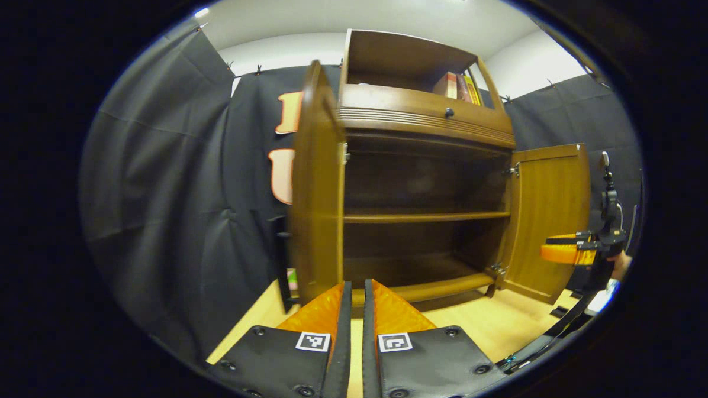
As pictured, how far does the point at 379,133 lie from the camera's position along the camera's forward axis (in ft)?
1.454

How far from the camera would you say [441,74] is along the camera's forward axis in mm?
714

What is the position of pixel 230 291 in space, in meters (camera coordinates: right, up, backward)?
(-0.647, -0.551, -0.718)

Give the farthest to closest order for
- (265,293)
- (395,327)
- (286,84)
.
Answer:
(286,84) → (265,293) → (395,327)

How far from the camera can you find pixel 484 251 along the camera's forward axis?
23.56 inches

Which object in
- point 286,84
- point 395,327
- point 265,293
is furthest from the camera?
point 286,84

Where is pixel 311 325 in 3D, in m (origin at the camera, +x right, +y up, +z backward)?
(-0.022, -0.071, -0.072)

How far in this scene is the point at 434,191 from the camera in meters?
0.815

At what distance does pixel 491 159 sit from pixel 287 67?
1.275 meters

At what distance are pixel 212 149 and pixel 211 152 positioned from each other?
22mm

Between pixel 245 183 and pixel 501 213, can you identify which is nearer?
pixel 501 213

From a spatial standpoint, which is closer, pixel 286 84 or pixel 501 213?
pixel 501 213

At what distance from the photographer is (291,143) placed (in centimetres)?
88.1

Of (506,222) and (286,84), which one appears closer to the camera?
(506,222)

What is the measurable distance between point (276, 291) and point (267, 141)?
0.825 metres

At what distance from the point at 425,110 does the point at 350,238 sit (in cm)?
65.9

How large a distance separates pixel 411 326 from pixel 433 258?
2.864 ft

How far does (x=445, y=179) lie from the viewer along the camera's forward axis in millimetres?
810

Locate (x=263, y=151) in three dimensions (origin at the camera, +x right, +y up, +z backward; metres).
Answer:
(-0.486, 0.285, -0.900)

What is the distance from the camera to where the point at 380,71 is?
77.8 cm

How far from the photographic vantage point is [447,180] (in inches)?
31.94

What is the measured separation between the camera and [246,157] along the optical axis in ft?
2.950

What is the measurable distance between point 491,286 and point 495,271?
0.268 feet
